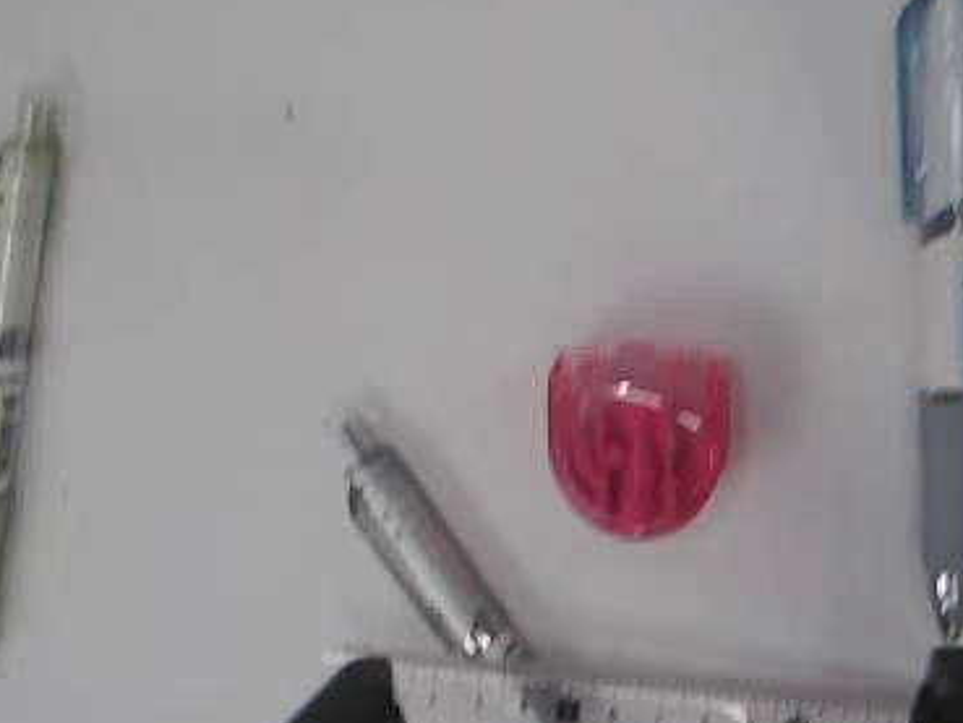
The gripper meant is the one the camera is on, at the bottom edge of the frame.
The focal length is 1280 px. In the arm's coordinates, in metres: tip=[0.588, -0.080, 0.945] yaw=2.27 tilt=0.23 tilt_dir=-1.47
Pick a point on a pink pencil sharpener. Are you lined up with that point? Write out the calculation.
Pink pencil sharpener: pixel (643, 439)
Going straight down, the gripper lands at: (777, 329)
Error right in the picture ~ -0.025 m
Error up in the picture ~ -0.019 m
Picture right, in the arm's axes = (cos(yaw), sin(yaw)) = (cos(2.27), sin(2.27)) = (-0.644, 0.765)
Picture up, in the arm's axes = (-sin(yaw), cos(yaw)) = (-0.765, -0.644)
Move = error right * picture right + error up * picture up = -0.025 * (-0.644, 0.765) + (-0.019) * (-0.765, -0.644) = (0.031, -0.007) m
New position = tip + move = (0.588, -0.080) + (0.031, -0.007) = (0.619, -0.087) m
Distance to move = sqrt(0.031**2 + (-0.007)**2) = 0.032 m
Lined up (within 0.02 m)? 0.032 >= 0.02, so no
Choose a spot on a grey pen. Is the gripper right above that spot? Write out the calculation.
Grey pen: pixel (504, 666)
Going straight down, the gripper lands at: (777, 329)
Error right in the picture ~ -0.057 m
Error up in the picture ~ -0.075 m
Picture right, in the arm's axes = (cos(yaw), sin(yaw)) = (cos(2.27), sin(2.27)) = (-0.644, 0.765)
Picture up, in the arm's axes = (-sin(yaw), cos(yaw)) = (-0.765, -0.644)
Move = error right * picture right + error up * picture up = -0.057 * (-0.644, 0.765) + (-0.075) * (-0.765, -0.644) = (0.094, 0.005) m
New position = tip + move = (0.588, -0.080) + (0.094, 0.005) = (0.682, -0.075) m
Distance to move = sqrt(0.094**2 + 0.005**2) = 0.094 m
Lined up (within 0.02 m)? 0.094 >= 0.02, so no
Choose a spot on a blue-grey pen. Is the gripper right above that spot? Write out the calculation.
Blue-grey pen: pixel (943, 324)
Going straight down, the gripper lands at: (777, 329)
Error right in the picture ~ 0.033 m
Error up in the picture ~ 0.005 m
Picture right, in the arm's axes = (cos(yaw), sin(yaw)) = (cos(2.27), sin(2.27)) = (-0.644, 0.765)
Picture up, in the arm's axes = (-sin(yaw), cos(yaw)) = (-0.765, -0.644)
Move = error right * picture right + error up * picture up = 0.033 * (-0.644, 0.765) + 0.005 * (-0.765, -0.644) = (-0.025, 0.022) m
New position = tip + move = (0.588, -0.080) + (-0.025, 0.022) = (0.563, -0.058) m
Distance to move = sqrt((-0.025)**2 + 0.022**2) = 0.033 m
Lined up (within 0.02 m)? 0.033 >= 0.02, so no
